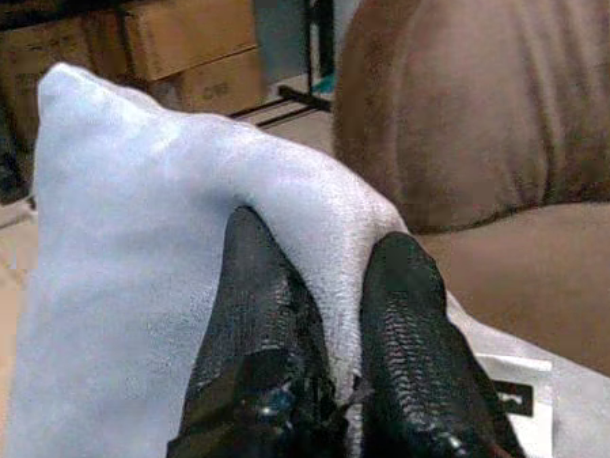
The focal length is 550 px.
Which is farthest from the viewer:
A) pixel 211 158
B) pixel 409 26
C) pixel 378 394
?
pixel 409 26

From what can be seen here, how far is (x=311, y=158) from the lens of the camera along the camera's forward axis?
0.087 metres

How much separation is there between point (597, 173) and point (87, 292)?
24.52 inches

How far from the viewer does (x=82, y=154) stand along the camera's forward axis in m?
0.151

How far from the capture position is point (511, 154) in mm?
589

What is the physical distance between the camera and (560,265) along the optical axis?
1.674ft

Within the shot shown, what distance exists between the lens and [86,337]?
0.129 meters

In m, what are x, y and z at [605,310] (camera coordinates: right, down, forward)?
(0.235, 0.063, 0.450)

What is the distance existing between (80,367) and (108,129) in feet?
0.202

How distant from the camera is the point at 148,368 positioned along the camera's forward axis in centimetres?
11.4

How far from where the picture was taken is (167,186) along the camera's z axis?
11.7cm

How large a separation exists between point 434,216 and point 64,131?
18.30 inches

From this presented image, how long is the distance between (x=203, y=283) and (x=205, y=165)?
0.076 feet

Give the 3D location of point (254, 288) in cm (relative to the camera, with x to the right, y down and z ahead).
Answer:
(-0.6, 0.7, 6.9)

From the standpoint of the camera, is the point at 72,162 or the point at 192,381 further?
the point at 72,162

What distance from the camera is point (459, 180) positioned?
569mm

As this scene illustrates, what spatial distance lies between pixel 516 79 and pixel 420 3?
12.9 centimetres

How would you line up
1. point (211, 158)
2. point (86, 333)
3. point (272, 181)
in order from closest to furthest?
point (272, 181)
point (211, 158)
point (86, 333)

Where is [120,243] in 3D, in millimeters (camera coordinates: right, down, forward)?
(-43, 4, 128)

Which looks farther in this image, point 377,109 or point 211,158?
point 377,109

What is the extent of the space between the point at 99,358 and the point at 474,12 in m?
0.525

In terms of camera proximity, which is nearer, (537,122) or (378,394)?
(378,394)

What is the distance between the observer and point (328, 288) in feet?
0.228
